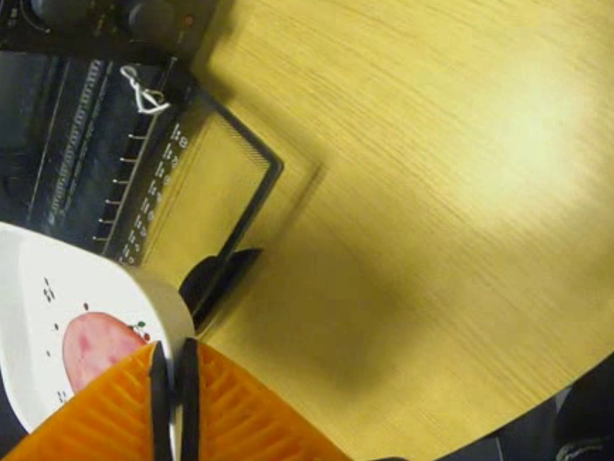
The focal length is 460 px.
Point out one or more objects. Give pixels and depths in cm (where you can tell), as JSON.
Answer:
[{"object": "white plate", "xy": [44, 308]}, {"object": "wooden table", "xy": [489, 67], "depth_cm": 22.7}, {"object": "wire rack", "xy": [105, 158]}, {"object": "small white cord", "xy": [146, 97]}, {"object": "black toaster oven", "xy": [77, 97]}]

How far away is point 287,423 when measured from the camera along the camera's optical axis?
0.106m

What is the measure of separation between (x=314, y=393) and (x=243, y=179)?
7.83 inches

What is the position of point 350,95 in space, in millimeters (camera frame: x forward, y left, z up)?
(285, -31, 98)

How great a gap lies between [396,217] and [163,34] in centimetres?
20.5

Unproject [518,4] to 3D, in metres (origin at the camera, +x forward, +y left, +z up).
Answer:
(0.205, -0.129, 0.131)

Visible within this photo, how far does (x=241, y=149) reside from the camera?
0.346 m

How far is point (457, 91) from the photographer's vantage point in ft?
0.793

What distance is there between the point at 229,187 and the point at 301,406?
211 mm

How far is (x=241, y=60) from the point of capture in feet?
1.097

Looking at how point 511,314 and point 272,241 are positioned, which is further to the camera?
point 272,241

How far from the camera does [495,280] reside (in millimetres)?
243

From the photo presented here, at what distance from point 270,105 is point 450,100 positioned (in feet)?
0.456

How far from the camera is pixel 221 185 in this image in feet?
1.196

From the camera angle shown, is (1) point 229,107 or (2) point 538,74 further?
(1) point 229,107

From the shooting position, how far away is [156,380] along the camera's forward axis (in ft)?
0.400

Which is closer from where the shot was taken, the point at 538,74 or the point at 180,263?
the point at 538,74

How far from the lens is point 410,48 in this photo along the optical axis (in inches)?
9.99
